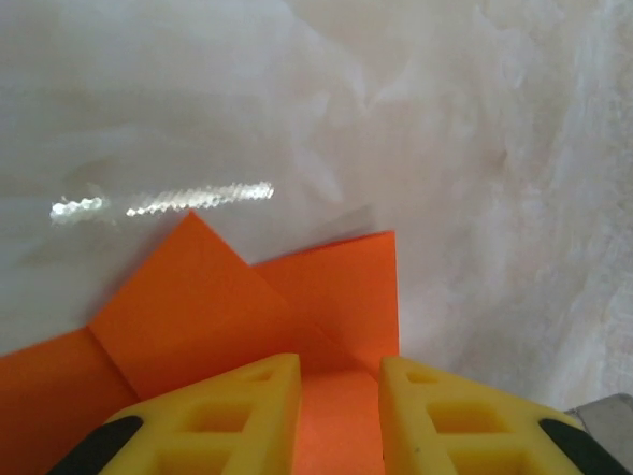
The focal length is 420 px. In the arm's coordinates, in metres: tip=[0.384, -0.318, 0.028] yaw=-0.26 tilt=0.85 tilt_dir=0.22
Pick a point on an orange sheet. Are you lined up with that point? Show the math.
Orange sheet: at (197, 314)
Going straight down, the gripper lands at: (324, 367)
Offset right in the image ≈ -0.030 m
Offset up in the image ≈ 0.018 m
Image right, in the arm's axes = (cos(yaw), sin(yaw)) = (cos(-0.26), sin(-0.26)) = (0.966, -0.257)
Image up, in the arm's axes = (-sin(yaw), cos(yaw)) = (0.257, 0.966)
Move = offset right × image right + offset up × image up = -0.030 × (0.966, -0.257) + 0.018 × (0.257, 0.966) = (-0.024, 0.025) m
Goal = tip + move = (0.384, -0.318) + (-0.024, 0.025) = (0.360, -0.293) m
Distance to move = √((-0.024)² + 0.025²) = 0.035 m
Lined up (within 0.02 m)? 0.035 ≥ 0.02, so no
